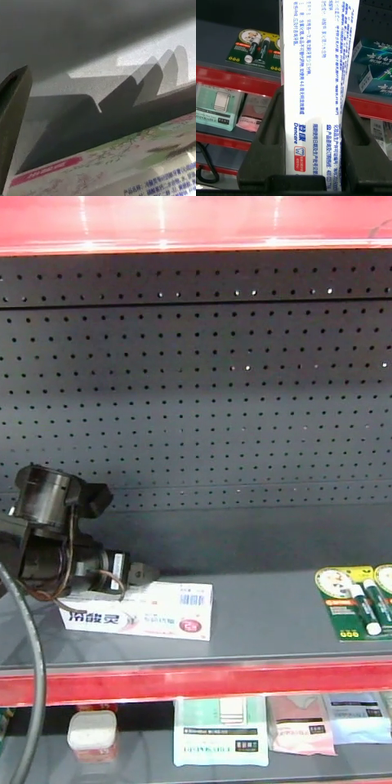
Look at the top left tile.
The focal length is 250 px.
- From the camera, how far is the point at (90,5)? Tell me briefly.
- About 14.8 cm.
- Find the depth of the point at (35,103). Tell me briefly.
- Looks like 14.6 cm.
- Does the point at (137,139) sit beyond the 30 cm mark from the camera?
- nope
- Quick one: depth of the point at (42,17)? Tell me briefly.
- Roughly 14.4 cm.
